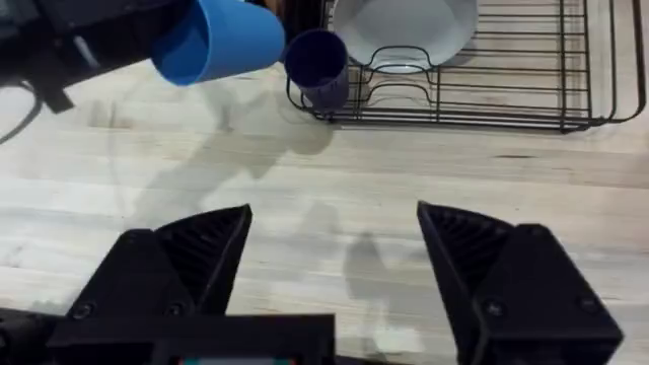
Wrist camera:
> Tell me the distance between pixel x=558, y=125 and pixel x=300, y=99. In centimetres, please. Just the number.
35.9
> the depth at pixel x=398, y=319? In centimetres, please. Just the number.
48.4
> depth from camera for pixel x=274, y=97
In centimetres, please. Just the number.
56.5
